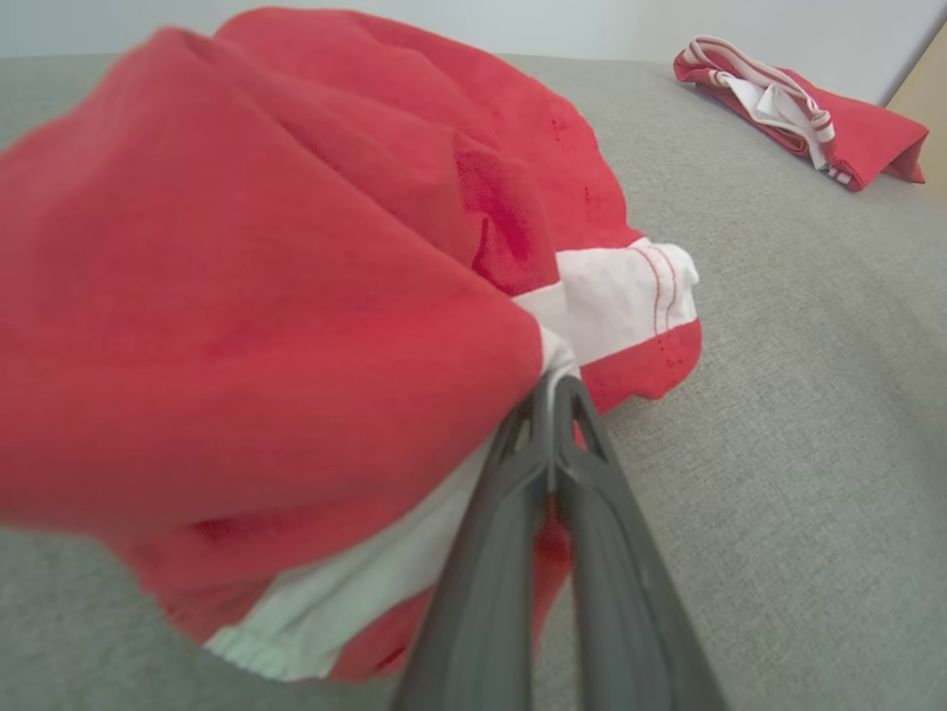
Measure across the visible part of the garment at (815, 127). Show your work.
Physical size ≈ 23.7 cm
Opposite edges: (673, 67), (921, 172)
Apparent size = √((921 − 673)² + (172 − 67)²) = 269 px
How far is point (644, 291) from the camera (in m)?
0.153
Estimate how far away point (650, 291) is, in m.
0.154
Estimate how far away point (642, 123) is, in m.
0.337
